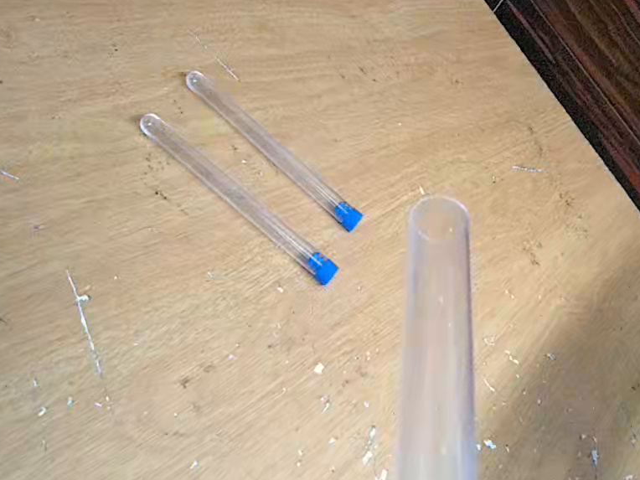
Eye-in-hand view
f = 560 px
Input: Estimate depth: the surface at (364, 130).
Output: 20.6 inches
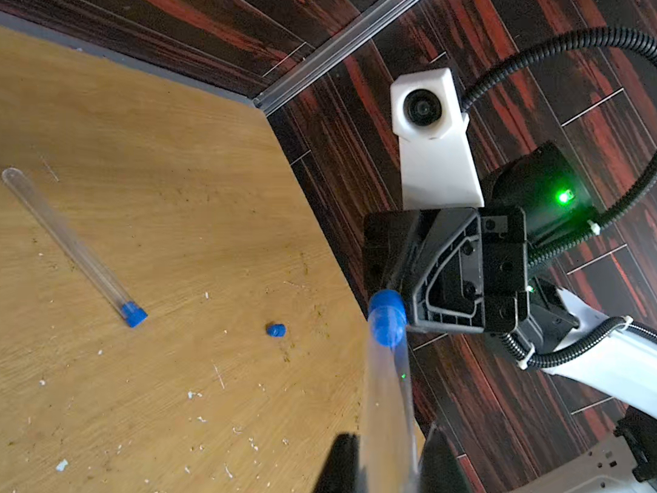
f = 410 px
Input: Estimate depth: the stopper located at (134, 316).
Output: 16.0 inches
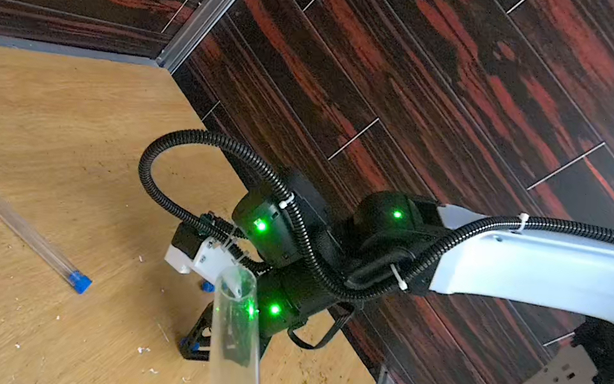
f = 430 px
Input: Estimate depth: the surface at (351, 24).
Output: 30.6 inches
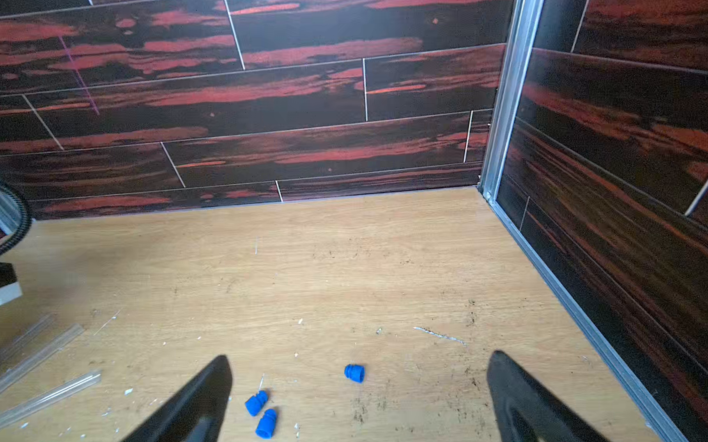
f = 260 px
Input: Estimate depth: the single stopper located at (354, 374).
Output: 11.6 inches
